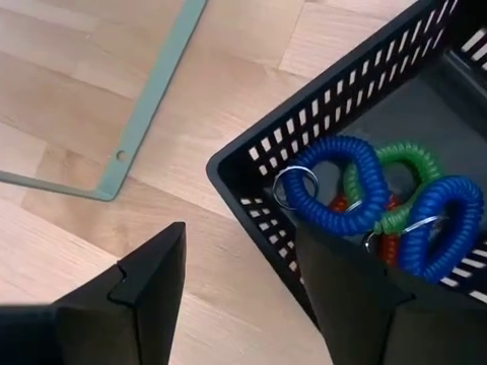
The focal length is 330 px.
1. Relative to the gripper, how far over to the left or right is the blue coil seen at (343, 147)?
right: 2.1 inches
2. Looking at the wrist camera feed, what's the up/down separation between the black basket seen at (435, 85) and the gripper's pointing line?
up: 1.7 inches
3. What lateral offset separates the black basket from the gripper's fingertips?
right: 4.2 inches
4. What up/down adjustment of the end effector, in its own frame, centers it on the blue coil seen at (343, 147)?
up: 0.5 inches
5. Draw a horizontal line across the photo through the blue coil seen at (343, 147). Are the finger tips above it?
no
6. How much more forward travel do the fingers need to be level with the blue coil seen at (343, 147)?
2.5 inches
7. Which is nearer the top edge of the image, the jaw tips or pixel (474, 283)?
the jaw tips
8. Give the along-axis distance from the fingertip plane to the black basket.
3.4 inches
